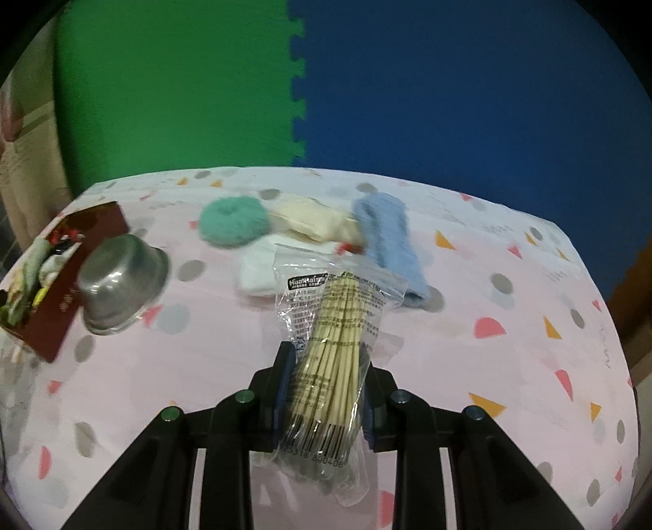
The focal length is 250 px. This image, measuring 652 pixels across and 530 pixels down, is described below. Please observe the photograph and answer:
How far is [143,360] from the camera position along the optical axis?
159 mm

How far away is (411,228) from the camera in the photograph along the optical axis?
28.7 centimetres

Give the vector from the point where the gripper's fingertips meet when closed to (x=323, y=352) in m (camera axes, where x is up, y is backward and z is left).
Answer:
(0.007, 0.029, 0.000)

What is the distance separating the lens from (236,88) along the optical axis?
0.314m

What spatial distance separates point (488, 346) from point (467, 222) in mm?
201

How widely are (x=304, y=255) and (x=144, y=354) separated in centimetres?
15.7

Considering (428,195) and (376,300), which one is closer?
(376,300)

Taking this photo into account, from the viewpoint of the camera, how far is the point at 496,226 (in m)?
0.308

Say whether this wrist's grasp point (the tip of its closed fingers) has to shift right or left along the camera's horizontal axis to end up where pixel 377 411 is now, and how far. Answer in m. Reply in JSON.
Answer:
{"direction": "right", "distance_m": 0.017}

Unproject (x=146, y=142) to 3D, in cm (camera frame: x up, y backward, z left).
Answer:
(30.7, -39.1, 38.8)

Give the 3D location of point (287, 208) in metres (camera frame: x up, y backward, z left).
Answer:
(0.065, -0.214, 0.030)

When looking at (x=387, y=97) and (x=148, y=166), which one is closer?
(x=387, y=97)

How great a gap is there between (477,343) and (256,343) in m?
0.182

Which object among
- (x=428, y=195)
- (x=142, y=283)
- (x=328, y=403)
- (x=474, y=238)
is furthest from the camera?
(x=428, y=195)

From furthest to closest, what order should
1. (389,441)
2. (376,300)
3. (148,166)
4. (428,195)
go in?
1. (148,166)
2. (428,195)
3. (376,300)
4. (389,441)

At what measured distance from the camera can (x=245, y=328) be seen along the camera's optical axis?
18.8cm

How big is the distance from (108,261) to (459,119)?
19.52 inches

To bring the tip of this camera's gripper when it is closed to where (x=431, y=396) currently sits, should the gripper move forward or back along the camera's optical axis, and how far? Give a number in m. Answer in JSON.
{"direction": "forward", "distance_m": 0.023}

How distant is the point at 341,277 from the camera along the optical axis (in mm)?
130

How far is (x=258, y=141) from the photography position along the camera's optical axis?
1.259 ft

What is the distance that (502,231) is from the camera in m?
0.300

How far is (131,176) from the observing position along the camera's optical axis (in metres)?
0.443

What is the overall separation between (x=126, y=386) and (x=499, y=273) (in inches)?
15.25

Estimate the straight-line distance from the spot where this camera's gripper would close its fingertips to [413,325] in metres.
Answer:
0.098

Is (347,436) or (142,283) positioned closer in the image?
(347,436)

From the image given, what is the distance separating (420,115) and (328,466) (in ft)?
1.387

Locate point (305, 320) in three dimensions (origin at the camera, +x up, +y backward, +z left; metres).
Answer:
(-0.019, -0.122, 0.008)
